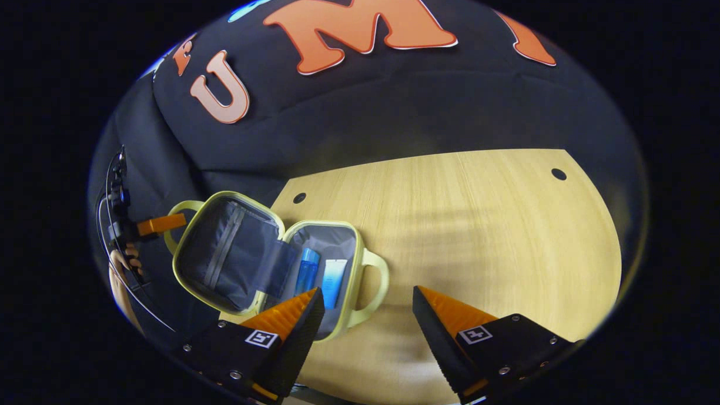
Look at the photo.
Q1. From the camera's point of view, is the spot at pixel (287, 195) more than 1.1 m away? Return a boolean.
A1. false

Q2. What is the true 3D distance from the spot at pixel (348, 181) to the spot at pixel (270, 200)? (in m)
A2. That's roughly 0.450 m.

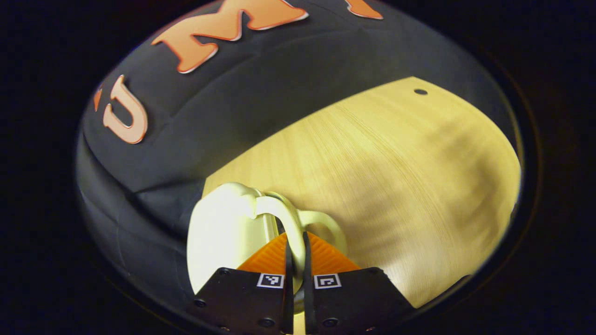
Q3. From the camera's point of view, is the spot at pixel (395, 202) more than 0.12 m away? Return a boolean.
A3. true

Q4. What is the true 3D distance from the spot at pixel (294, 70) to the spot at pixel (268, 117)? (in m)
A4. That's roughly 0.174 m.

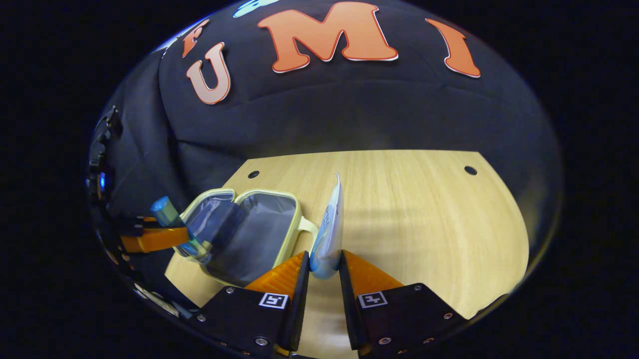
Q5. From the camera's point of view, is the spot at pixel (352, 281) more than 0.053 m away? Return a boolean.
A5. true

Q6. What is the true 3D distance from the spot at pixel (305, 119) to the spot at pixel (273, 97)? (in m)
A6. That's roughly 0.146 m.

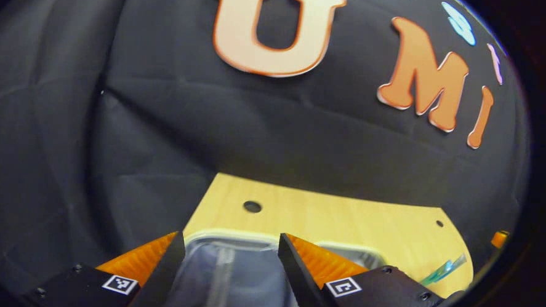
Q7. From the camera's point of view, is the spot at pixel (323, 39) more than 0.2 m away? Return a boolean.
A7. true

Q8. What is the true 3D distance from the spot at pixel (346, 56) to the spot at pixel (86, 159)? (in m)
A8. That's roughly 0.814 m.

